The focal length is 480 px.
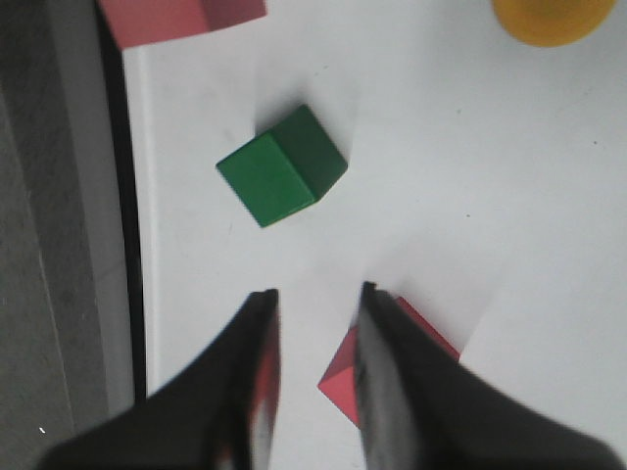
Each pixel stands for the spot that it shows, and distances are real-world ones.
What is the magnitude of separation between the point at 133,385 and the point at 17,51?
40.0 cm

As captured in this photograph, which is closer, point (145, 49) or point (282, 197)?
point (282, 197)

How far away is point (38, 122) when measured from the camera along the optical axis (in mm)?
282

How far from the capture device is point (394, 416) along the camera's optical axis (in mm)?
81

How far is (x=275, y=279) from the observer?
379 mm

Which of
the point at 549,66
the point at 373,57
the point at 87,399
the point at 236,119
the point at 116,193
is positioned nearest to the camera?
the point at 549,66

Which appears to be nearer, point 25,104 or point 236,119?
point 25,104

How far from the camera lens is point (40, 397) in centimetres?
44.1

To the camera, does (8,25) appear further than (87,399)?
No

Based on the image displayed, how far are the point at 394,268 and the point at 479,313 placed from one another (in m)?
0.06

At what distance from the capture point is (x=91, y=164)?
13.61 inches

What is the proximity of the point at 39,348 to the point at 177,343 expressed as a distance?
0.415 feet

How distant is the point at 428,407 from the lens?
0.07 meters

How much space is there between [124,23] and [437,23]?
0.16 metres

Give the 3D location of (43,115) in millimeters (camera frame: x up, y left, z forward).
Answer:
(58, 158, 284)

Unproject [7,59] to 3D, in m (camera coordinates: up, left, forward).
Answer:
(0.079, 0.158, 0.249)

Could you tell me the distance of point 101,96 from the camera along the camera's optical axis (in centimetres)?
33.0

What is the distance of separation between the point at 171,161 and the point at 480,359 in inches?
10.37

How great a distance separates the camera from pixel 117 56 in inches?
13.14

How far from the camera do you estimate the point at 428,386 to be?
0.239 feet

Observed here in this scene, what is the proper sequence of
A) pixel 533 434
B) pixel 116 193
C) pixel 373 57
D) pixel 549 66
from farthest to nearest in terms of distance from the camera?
pixel 116 193 → pixel 373 57 → pixel 549 66 → pixel 533 434

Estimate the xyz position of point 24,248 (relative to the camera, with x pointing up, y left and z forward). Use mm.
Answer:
(-23, 194, 324)

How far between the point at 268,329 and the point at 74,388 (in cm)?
38.9
